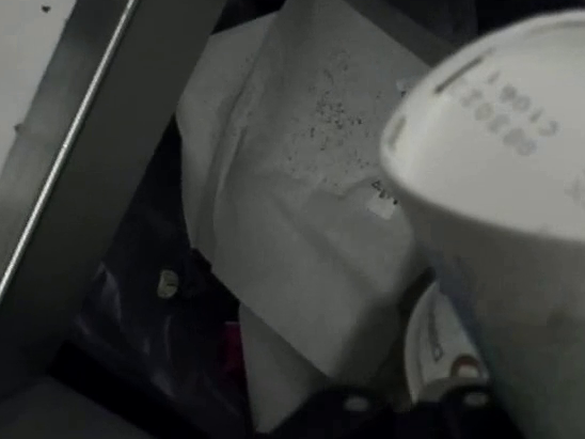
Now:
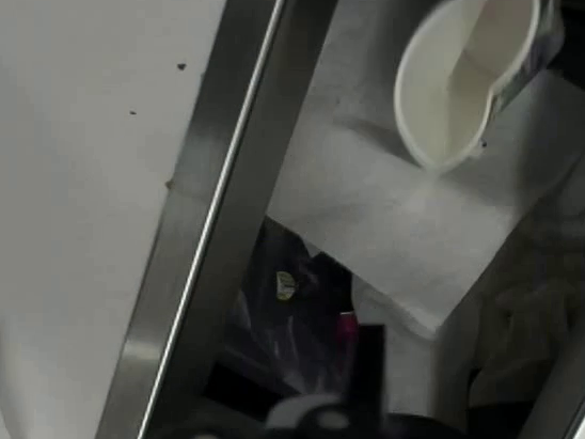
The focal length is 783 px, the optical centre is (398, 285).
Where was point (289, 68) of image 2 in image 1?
[166, 36]
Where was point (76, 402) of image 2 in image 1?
out of view
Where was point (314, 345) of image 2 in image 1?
[189, 348]
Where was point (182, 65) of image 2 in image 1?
[46, 8]
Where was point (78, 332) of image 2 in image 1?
out of view
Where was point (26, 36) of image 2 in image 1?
out of view
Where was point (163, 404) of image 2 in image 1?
out of view
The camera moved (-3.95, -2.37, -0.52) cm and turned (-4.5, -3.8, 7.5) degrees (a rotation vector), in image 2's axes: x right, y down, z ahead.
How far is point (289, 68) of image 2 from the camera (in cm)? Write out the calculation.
In image 1: (166, 36)
Lens distortion: small
Without the rotation = (166, 36) rotated by (4.5, 3.8, -7.5) degrees = (181, 2)
Shift in x = 181 - 289 = -108 px
Pixels from centre = 181 - 398 = -217 px
Depth = (focal length * move right - pixels from centre * move ahead) / shift = (783 * (-3.95) - (-217) * (-0.52)) / (-108) = (-3092.85 - 112.84) / (-108) = -3205.69 / (-108) = 29.7 cm
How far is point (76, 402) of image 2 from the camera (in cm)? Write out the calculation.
In image 1: out of view, so can't triangulate
Depth: about 31.9 cm
